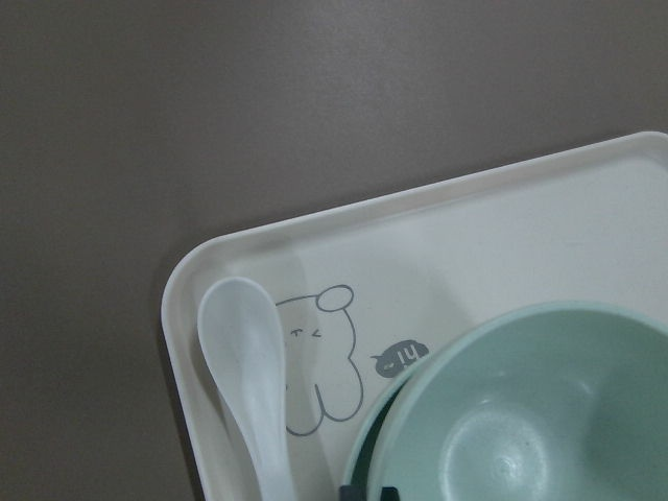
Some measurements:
Camera distance of the held bowl at (531, 418)?
=> 20 centimeters
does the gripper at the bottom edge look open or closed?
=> nearly closed, pinching a rim
Please report the distance between the lens and the spot at pixel (327, 376).
=> 23 centimeters
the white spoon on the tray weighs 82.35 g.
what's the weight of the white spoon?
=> the white spoon weighs 82.35 g.
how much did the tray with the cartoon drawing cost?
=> can't tell from the photo
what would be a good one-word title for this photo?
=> tableware
